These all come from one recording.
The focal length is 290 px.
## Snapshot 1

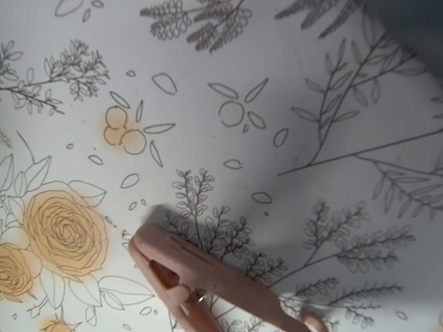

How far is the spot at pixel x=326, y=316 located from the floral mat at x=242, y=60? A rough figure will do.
9 centimetres.
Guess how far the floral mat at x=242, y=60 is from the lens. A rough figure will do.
9 centimetres.
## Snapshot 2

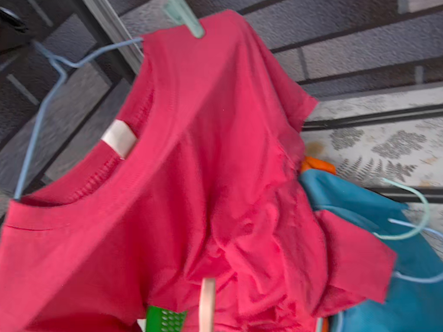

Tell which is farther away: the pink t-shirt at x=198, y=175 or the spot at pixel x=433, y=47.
The spot at pixel x=433, y=47.
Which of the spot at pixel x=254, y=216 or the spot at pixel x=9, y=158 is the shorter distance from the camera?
The spot at pixel x=254, y=216.
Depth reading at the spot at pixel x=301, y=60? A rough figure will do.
65 centimetres.
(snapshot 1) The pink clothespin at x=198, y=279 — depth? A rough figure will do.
10 centimetres.
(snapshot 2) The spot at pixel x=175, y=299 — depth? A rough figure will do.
38 centimetres.
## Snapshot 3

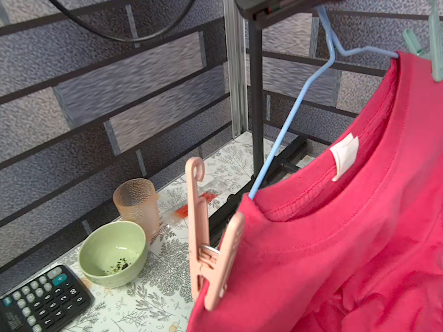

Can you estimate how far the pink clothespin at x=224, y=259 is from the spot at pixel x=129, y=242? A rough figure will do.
41 centimetres.
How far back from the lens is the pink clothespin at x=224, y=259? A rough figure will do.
17 centimetres.
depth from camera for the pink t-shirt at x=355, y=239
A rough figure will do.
23 centimetres.
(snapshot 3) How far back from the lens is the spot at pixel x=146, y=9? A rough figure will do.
59 centimetres.
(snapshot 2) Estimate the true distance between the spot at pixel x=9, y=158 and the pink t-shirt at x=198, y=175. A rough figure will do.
50 centimetres.
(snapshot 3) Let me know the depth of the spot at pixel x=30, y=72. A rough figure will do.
48 centimetres.
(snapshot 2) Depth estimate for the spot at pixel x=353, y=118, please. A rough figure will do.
54 centimetres.
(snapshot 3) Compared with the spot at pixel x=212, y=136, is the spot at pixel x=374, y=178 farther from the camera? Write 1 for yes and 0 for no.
0
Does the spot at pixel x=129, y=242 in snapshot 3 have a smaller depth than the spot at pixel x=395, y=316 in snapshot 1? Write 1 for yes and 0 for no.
0
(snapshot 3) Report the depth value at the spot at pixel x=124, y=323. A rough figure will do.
44 centimetres.
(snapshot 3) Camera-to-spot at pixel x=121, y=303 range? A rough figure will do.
47 centimetres.
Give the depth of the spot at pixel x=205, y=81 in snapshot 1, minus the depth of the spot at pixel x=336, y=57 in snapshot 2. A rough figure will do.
-52 centimetres.
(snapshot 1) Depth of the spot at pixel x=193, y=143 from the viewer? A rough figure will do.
10 centimetres.
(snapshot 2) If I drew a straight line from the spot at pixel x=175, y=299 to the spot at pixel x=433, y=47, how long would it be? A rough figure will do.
58 centimetres.
